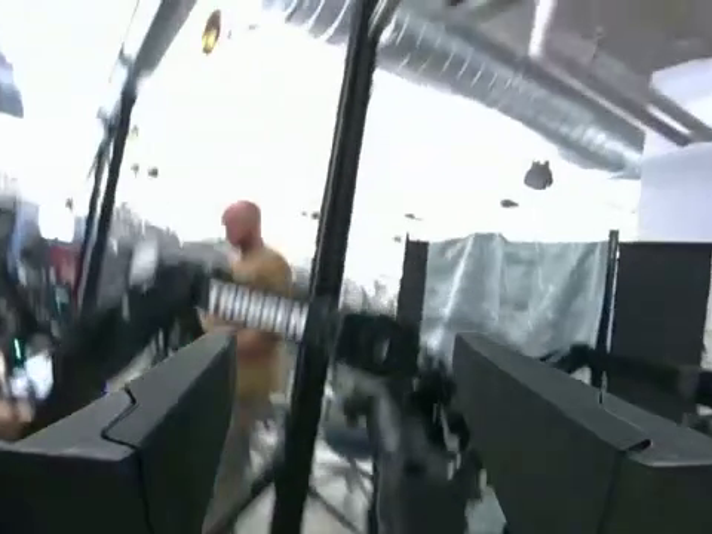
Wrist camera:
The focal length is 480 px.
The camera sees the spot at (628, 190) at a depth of 3.816 m.
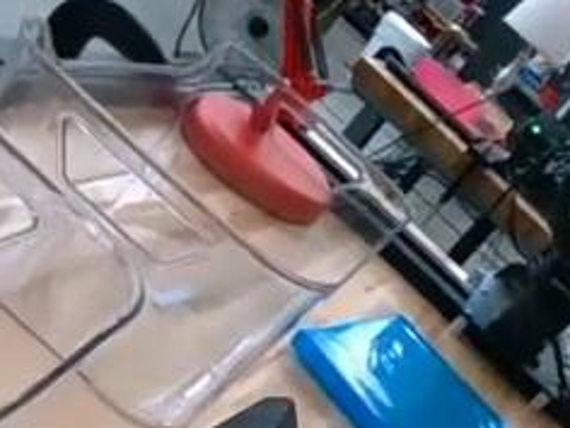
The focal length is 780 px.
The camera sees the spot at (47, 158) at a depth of 0.352 m.
